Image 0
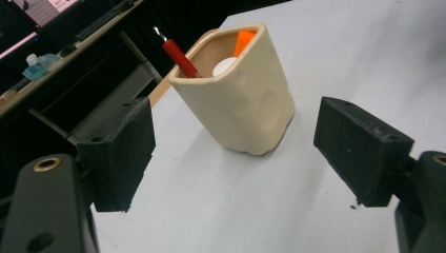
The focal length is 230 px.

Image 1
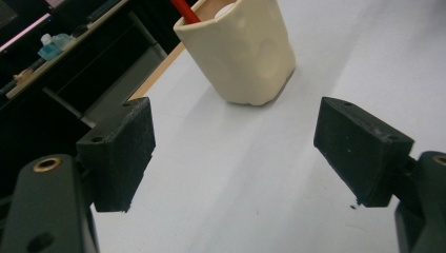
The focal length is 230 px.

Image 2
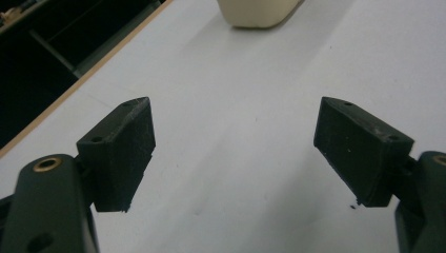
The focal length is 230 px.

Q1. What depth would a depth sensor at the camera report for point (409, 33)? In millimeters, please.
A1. Its depth is about 165 millimetres.

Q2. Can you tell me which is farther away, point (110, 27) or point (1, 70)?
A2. Farther: point (110, 27)

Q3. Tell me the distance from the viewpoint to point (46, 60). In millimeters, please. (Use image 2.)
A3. Somewhere near 1299 millimetres.

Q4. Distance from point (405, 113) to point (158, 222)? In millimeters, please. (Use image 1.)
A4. About 234 millimetres, straight-line.

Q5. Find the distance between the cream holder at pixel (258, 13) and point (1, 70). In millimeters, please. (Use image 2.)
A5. Somewhere around 1503 millimetres.

